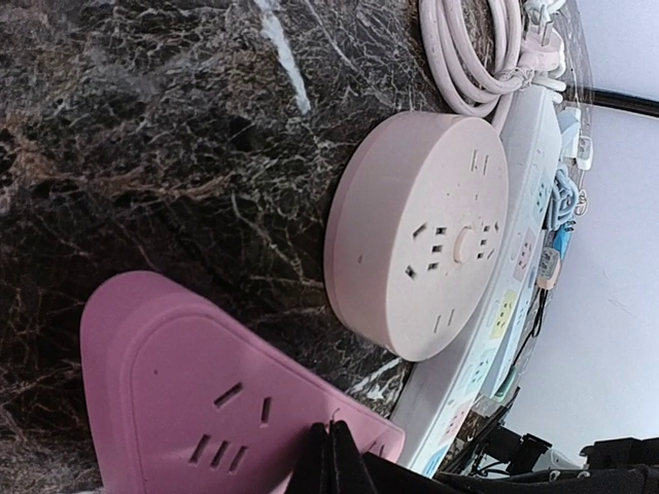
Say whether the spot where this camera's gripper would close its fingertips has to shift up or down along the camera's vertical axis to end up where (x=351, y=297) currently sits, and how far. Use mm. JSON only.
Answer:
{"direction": "up", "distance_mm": 38}

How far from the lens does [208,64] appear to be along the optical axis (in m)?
0.076

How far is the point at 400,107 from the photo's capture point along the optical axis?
12.8 cm

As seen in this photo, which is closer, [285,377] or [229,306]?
[285,377]

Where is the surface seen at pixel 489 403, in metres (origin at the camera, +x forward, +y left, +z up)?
(0.461, -0.258, -0.238)

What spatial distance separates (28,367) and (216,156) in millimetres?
73

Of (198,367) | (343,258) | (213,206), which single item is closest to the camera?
(198,367)

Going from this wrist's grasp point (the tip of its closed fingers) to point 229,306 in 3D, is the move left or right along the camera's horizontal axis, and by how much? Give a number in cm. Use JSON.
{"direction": "left", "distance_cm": 3.0}

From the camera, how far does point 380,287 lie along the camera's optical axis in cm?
10.3

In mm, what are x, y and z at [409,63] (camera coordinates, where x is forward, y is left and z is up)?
(125, -35, 73)

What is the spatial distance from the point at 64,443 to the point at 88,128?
0.086 m

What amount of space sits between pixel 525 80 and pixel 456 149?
0.107m

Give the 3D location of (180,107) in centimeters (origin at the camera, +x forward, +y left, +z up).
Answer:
(7.5, 3.3, 3.3)

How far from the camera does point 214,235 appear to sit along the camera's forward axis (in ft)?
0.301

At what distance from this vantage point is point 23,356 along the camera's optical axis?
0.062 m

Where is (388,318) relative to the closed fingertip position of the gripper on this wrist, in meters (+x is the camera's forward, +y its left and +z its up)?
(0.015, -0.019, 0.032)

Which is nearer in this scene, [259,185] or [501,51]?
[259,185]

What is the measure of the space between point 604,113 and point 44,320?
3.216 feet

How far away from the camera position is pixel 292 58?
0.091 metres

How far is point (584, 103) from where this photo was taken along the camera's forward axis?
1.505 ft

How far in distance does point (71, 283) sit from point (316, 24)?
9.8cm

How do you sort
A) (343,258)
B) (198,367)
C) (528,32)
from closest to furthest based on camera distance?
(198,367) < (343,258) < (528,32)

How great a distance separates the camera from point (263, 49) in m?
0.084

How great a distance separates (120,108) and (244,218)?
0.147 feet

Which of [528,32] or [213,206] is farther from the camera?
[528,32]

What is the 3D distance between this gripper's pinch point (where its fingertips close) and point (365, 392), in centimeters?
8.5

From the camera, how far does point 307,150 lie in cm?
10.4
